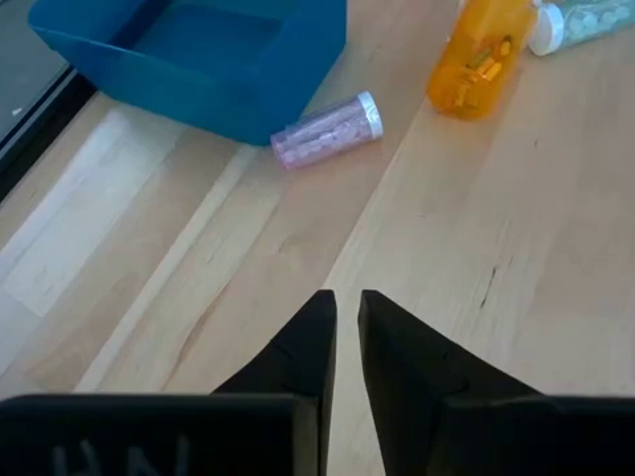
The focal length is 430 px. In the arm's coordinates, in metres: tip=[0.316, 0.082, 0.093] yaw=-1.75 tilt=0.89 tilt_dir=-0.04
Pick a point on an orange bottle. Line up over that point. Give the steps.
Orange bottle: at (476, 65)
Spot straight below the gripper: (366, 394)
Offset right in the picture ≈ 0.075 m
Offset up in the picture ≈ 0.163 m
Picture right, in the arm's axes = (cos(yaw), sin(yaw)) = (cos(-1.75), sin(-1.75)) = (-0.178, -0.984)
Picture up, in the arm's axes = (-sin(yaw), cos(yaw)) = (0.984, -0.178)
Move = offset right × picture right + offset up × picture up = 0.075 × (-0.178, -0.984) + 0.163 × (0.984, -0.178) = (0.147, -0.103) m
Goal = tip + move = (0.316, 0.082) + (0.147, -0.103) = (0.463, -0.021) m
Distance to move = √(0.147² + (-0.103)²) = 0.179 m
Lined up already (within 0.02 m)? 0.179 ≥ 0.02, so no
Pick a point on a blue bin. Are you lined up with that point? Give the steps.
Blue bin: at (226, 52)
Spot straight below the gripper: (366, 394)
Offset right in the picture ≈ -0.085 m
Offset up in the picture ≈ 0.248 m
Picture right, in the arm's axes = (cos(yaw), sin(yaw)) = (cos(-1.75), sin(-1.75)) = (-0.178, -0.984)
Picture up, in the arm's axes = (-sin(yaw), cos(yaw)) = (0.984, -0.178)
Move = offset right × picture right + offset up × picture up = -0.085 × (-0.178, -0.984) + 0.248 × (0.984, -0.178) = (0.259, 0.039) m
Goal = tip + move = (0.316, 0.082) + (0.259, 0.039) = (0.575, 0.121) m
Distance to move = √(0.259² + 0.039²) = 0.262 m
Lined up (within 0.02 m)? 0.262 ≥ 0.02, so no
